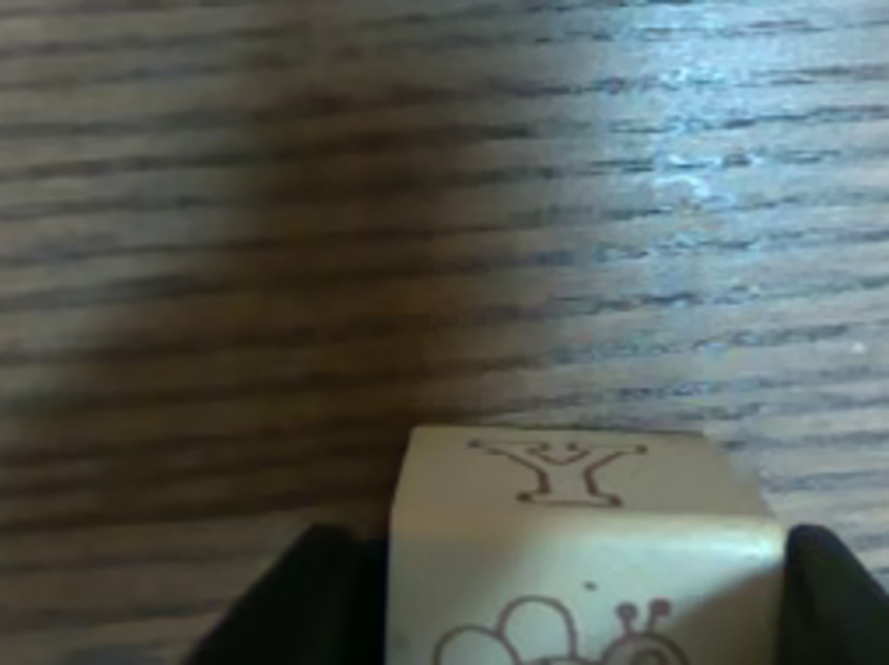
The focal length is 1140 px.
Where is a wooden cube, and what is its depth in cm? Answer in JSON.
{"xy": [586, 544], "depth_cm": 8.5}
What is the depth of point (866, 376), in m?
0.119
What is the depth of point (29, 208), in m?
0.114
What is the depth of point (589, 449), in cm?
10.6
